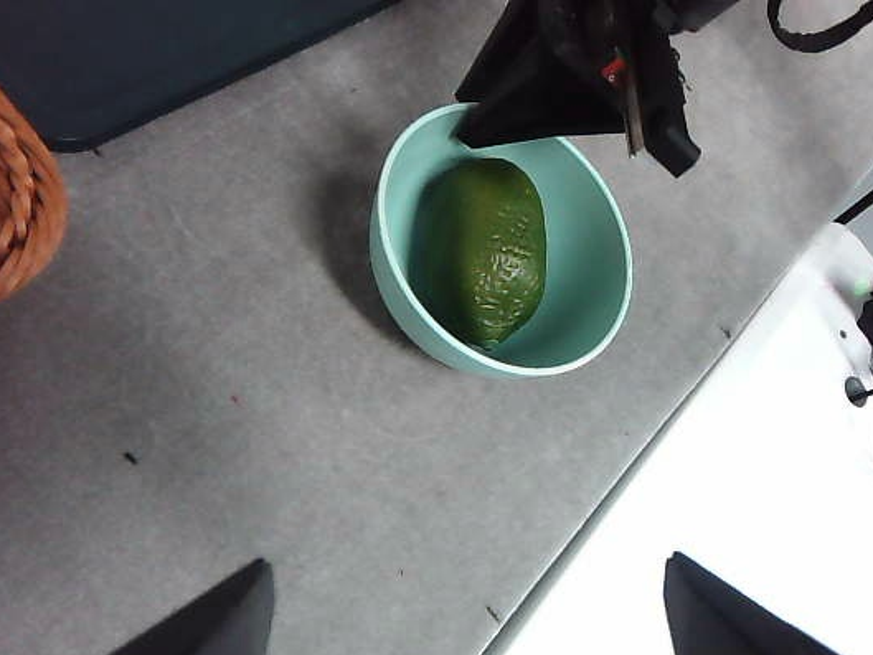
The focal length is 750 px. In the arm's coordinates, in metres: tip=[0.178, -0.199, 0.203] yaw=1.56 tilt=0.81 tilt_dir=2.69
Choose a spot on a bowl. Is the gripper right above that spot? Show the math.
Bowl: at (575, 297)
Spot straight below the gripper: (273, 633)
Offset right in the image ≈ 0.120 m
Offset up in the image ≈ 0.150 m
Image right, in the arm's axes = (cos(yaw), sin(yaw)) = (cos(1.56), sin(1.56)) = (0.011, 1.000)
Image up, in the arm's axes = (-sin(yaw), cos(yaw)) = (-1.000, 0.011)
Move = offset right * image right + offset up * image up = 0.120 * (0.011, 1.000) + 0.150 * (-1.000, 0.011) = (-0.149, 0.122) m
Goal = tip + move = (0.178, -0.199) + (-0.149, 0.122) = (0.029, -0.077) m
Distance to move = sqrt((-0.149)^2 + 0.122^2) = 0.193 m
Lined up (within 0.02 m)? 0.193 >= 0.02, so no
